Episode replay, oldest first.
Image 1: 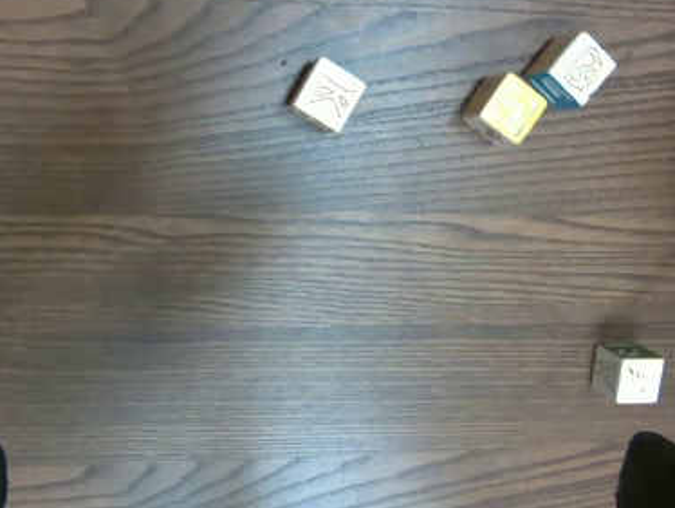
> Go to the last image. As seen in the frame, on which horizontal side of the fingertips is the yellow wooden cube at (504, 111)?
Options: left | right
right
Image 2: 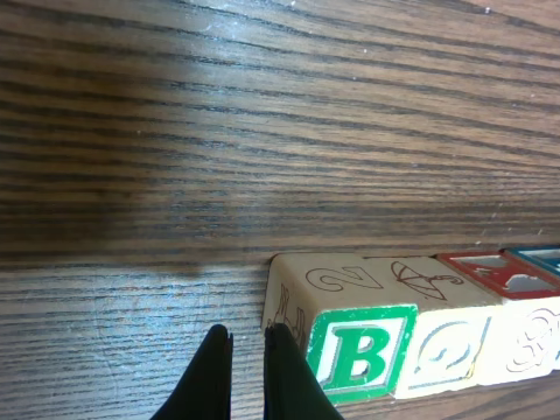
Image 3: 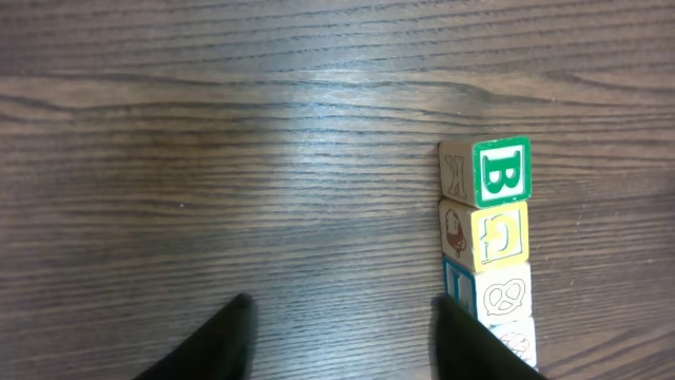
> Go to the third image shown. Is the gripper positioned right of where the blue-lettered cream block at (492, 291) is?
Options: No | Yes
No
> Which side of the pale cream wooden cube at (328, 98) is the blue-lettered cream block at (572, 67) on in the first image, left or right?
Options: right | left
right
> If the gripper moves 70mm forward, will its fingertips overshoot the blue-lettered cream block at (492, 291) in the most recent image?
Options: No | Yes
Yes
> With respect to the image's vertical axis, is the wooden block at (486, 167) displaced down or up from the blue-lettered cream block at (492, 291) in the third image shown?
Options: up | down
up
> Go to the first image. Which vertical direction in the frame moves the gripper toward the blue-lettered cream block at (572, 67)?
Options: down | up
up
